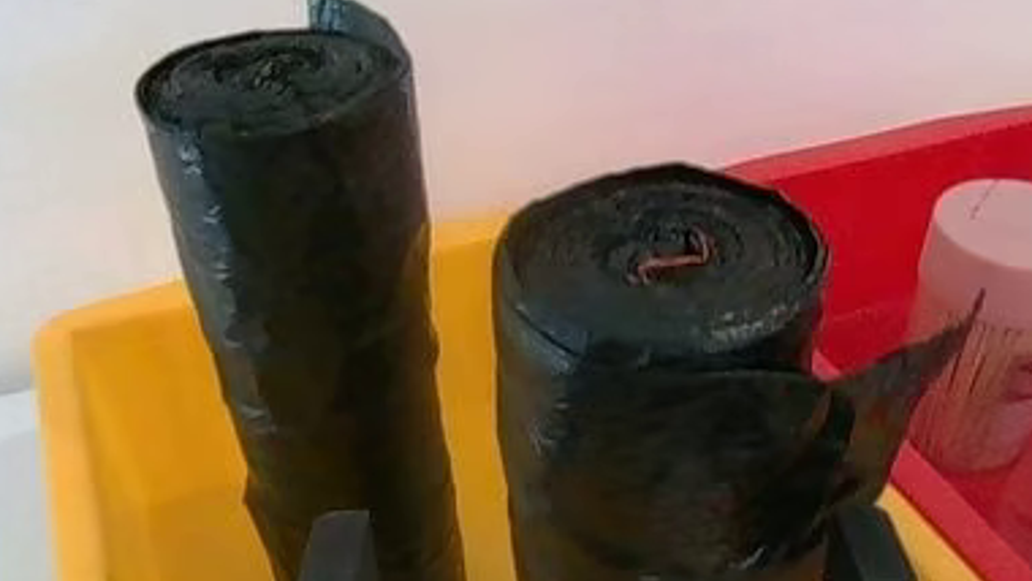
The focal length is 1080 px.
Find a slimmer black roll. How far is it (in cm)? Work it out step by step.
Pixel: (302, 332)
Edges: (217, 372), (430, 315)
Apparent size = sqrt((430 - 217)^2 + (372 - 315)^2) = 220 px
Actual size: about 4.4 cm
Distance from the camera = focal length * actual size / apparent size = 1080 * 4.4 / 220 = 21.6 cm
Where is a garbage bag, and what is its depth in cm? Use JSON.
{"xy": [664, 427], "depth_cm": 14.0}
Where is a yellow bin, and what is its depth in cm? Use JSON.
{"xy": [107, 549], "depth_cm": 23.7}
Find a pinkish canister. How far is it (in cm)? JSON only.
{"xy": [1011, 319], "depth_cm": 30.6}
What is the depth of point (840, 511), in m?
0.172
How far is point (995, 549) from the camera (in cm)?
23.3
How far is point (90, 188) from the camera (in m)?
0.368
